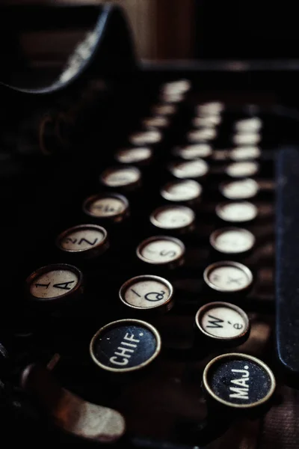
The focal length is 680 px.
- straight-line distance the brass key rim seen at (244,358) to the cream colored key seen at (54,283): 5 centimetres.
